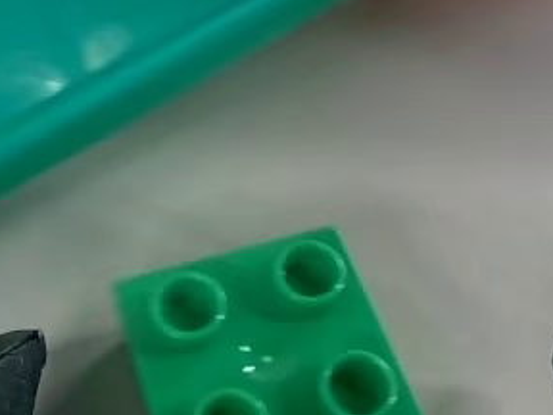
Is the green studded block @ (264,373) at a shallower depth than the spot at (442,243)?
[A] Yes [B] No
A

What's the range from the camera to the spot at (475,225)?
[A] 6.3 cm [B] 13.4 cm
B

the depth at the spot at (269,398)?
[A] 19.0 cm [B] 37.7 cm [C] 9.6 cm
C

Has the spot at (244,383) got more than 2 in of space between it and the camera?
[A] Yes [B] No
A

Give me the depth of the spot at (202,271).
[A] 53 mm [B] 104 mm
B

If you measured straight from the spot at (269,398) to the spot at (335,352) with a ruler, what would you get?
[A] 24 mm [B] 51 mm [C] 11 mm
C

